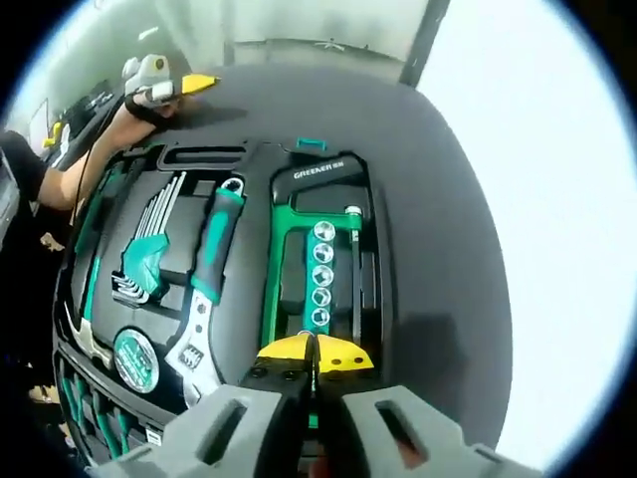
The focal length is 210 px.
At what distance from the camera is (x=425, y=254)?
0.657 feet

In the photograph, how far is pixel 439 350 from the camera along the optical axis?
0.511 ft

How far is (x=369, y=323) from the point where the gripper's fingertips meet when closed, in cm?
3.4

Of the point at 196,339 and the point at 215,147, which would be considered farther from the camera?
the point at 215,147

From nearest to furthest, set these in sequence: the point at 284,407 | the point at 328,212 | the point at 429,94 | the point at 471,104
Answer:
the point at 284,407 → the point at 328,212 → the point at 471,104 → the point at 429,94

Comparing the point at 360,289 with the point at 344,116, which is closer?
the point at 360,289

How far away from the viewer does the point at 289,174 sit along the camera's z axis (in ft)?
0.624

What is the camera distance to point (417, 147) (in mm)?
290

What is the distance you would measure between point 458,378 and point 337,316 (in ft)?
0.514

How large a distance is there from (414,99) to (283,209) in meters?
0.487

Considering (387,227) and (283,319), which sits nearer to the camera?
(283,319)

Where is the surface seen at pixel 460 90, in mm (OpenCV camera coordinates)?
(323, -334, 298)

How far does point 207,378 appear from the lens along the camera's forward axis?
0.108 meters

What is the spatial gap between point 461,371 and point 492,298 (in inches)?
4.27

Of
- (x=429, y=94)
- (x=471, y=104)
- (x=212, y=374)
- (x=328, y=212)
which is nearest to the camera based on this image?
(x=212, y=374)

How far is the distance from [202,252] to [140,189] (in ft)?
0.394

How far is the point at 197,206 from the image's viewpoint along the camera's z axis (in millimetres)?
164

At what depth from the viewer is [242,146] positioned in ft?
0.659

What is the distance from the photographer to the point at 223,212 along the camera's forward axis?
16.4 cm

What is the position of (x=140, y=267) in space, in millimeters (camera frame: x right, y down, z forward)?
(-150, 24, 133)

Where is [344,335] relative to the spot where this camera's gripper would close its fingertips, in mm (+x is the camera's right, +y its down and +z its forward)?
(9, 14, 11)

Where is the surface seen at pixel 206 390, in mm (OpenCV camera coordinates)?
(-77, 107, 104)

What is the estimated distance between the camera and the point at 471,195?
0.268 metres

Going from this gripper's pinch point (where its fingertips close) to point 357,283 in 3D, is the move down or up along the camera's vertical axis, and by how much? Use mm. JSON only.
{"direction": "up", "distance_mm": 22}

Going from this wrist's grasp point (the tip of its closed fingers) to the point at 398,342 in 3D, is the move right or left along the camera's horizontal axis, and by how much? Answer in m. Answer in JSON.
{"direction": "right", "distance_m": 0.060}

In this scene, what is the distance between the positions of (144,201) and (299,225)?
6.40 inches

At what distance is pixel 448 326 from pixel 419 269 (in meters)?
0.068
